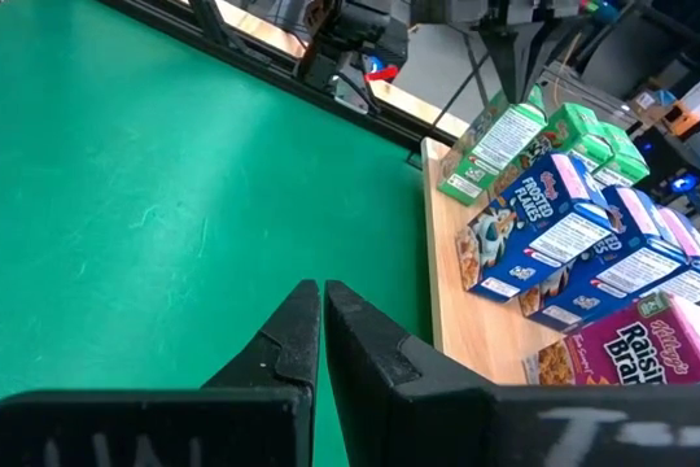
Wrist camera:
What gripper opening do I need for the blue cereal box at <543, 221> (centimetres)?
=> 8
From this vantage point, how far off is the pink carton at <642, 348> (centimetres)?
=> 27
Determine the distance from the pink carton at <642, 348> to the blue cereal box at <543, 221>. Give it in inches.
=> 4
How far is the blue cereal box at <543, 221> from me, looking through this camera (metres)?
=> 0.32
